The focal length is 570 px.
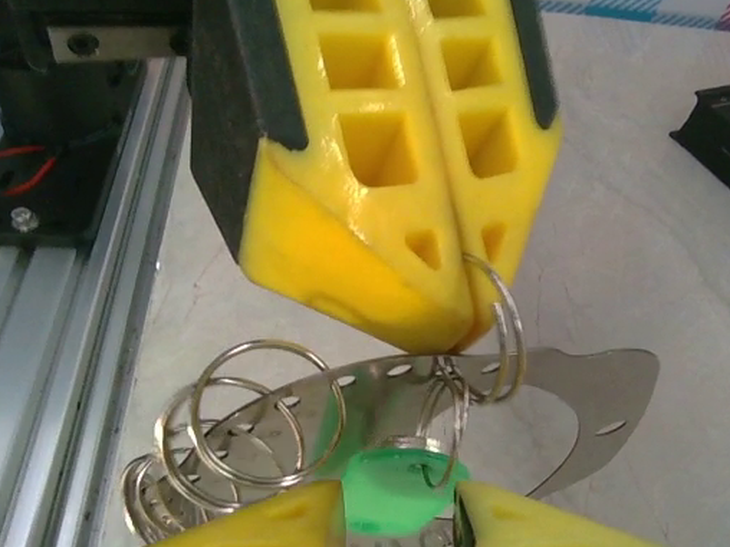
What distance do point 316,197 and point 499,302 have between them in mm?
31

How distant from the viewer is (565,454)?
277 mm

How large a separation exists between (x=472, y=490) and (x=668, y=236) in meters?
0.373

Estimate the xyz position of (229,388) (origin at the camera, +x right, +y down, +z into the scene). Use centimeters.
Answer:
(-6.7, 5.7, 28.2)

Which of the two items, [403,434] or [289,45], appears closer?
[289,45]

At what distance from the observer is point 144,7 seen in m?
0.110

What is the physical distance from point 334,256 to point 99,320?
262 millimetres

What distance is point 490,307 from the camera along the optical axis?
0.083 metres

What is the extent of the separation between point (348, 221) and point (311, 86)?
18 mm

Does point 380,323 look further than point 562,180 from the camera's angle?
No

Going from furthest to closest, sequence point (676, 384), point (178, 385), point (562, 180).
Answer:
point (562, 180) → point (676, 384) → point (178, 385)

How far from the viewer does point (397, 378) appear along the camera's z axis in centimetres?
10.1

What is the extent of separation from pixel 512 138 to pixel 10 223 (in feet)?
1.056

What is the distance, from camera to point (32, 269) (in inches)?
12.49

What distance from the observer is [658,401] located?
0.993 feet

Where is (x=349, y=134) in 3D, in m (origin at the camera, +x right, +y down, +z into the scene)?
(-0.002, -0.019, 0.079)

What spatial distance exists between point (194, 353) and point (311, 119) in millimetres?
241

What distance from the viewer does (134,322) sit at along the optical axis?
310mm

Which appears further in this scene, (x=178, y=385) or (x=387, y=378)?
(x=178, y=385)

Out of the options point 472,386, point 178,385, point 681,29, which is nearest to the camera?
point 472,386

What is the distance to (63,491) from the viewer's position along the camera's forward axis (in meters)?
0.245

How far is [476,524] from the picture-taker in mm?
73

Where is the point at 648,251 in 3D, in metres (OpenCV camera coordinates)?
(0.196, -0.015, 0.380)
